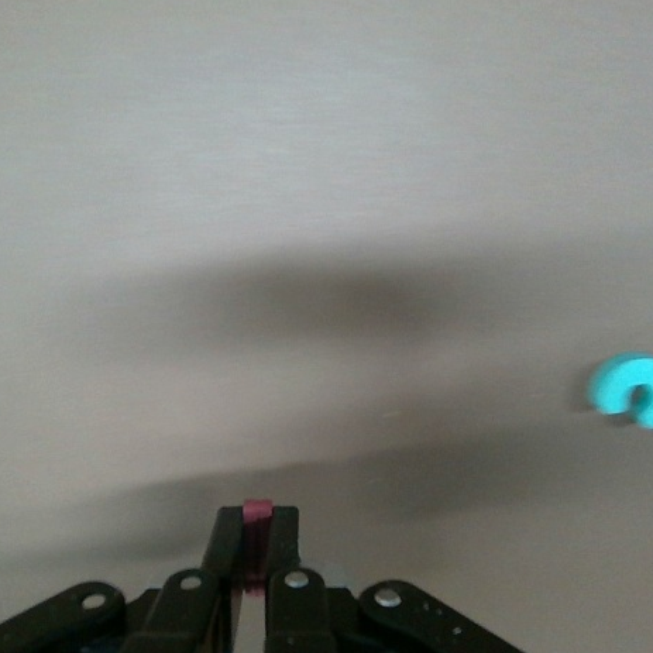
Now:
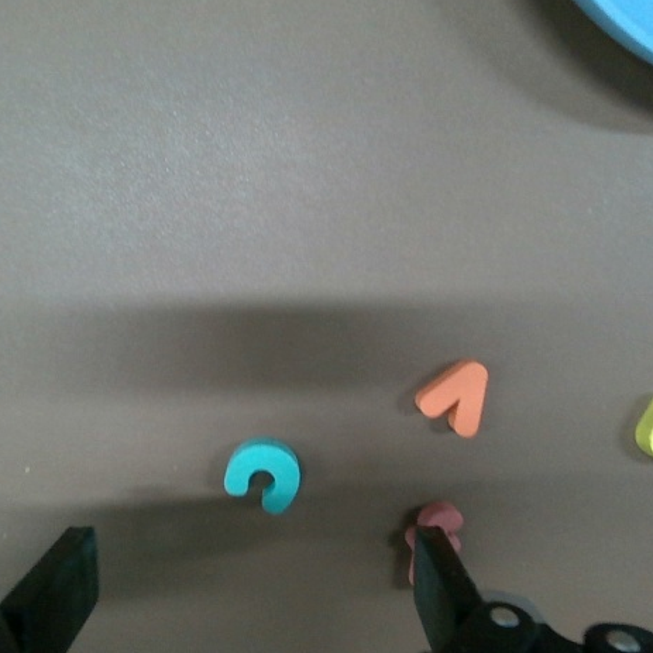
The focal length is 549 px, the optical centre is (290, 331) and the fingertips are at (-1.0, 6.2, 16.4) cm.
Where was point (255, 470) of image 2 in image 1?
[634, 386]
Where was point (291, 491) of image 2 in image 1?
out of view
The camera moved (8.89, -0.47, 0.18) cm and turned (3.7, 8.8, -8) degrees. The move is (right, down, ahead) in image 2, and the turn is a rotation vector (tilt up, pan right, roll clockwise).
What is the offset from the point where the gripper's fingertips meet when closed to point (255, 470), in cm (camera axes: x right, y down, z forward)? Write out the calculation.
Same point in image 1: (634, 386)
Lens distortion: small
With the camera's turn undone = (634, 386) rotated by (-3.7, -8.8, 8) degrees = (517, 455)
Shift in x = 517 - 255 = 262 px
Pixels from centre = 517 - 290 = 227 px
Depth = (focal length × move right - pixels from centre × move ahead) / shift = (549 × 8.89 - 227 × 0.18) / 262 = (4880.61 - 40.86) / 262 = 4839.75 / 262 = 18.5 cm
Right of the camera = (x - centre x) × depth / focal length = (255 - 290) × 18.5 / 549 = -1.2 cm
Down from the camera = (y - centre y) × depth / focal length = (470 - 331) × 18.5 / 549 = 4.7 cm
Offset = (right, down, depth) - fingertips = (-1.2, 4.7, 18.5) - (-1.0, 6.2, 16.4) = (-0.2, -1.5, 2.1) cm
Between the fingers? no
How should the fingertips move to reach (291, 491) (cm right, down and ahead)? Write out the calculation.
Same point in image 1: out of view, so can't triangulate
Depth by eye ≈ 18.3 cm
Right of the camera = (x - centre x) × depth / focal length = (291 - 290) × 18.3 / 549 = 0.0 cm
Down from the camera = (y - centre y) × depth / focal length = (491 - 331) × 18.3 / 549 = 5.3 cm
Offset = (right, down, depth) - fingertips = (0.0, 5.3, 18.3) - (-1.0, 6.2, 16.4) = (1.0, -0.9, 1.9) cm
Between the fingers? no
